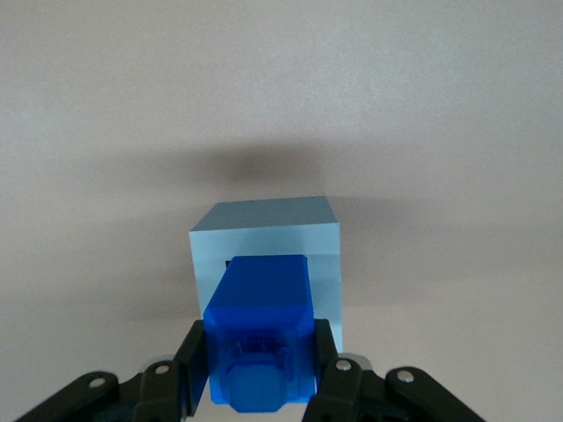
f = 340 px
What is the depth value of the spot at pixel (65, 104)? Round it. 0.26 metres, roughly.
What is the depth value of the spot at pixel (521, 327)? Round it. 0.30 metres, roughly.
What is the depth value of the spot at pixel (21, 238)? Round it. 0.29 metres, roughly.
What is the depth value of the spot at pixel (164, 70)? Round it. 0.25 metres, roughly.
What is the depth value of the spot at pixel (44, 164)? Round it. 0.27 metres, roughly.
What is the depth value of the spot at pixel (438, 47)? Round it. 0.25 metres, roughly.
